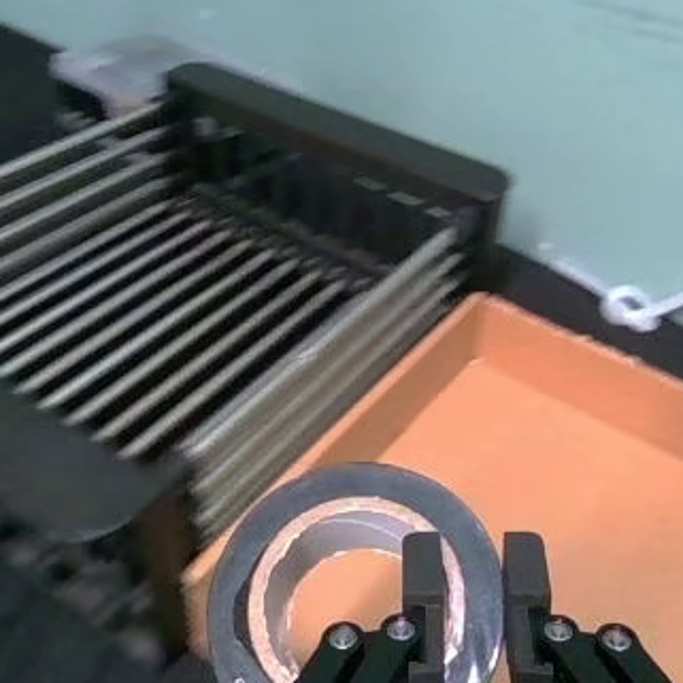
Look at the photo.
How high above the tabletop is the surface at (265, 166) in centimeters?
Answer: Relative to the tabletop, the height of the surface at (265, 166) is 4.8 cm.
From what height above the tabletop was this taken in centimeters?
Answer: The lens's height over the tabletop is 28.0 cm.
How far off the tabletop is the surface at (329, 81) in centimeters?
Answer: The surface at (329, 81) is 5.9 cm above the tabletop.
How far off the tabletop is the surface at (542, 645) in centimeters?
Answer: The surface at (542, 645) is 14.9 cm above the tabletop.
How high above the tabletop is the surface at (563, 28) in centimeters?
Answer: The surface at (563, 28) is 14.0 cm above the tabletop.
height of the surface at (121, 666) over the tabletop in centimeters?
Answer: The surface at (121, 666) is 0.0 cm above the tabletop.
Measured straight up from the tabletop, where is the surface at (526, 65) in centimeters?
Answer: Relative to the tabletop, the height of the surface at (526, 65) is 11.4 cm.
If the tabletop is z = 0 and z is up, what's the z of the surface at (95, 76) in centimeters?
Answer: Measured up from the tabletop, the surface at (95, 76) is at 4.9 cm.
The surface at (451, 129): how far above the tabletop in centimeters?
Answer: The surface at (451, 129) is 6.0 cm above the tabletop.
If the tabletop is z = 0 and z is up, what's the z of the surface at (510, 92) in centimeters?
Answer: Measured up from the tabletop, the surface at (510, 92) is at 9.6 cm.
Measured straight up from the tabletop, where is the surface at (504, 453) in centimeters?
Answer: Relative to the tabletop, the height of the surface at (504, 453) is 0.0 cm.
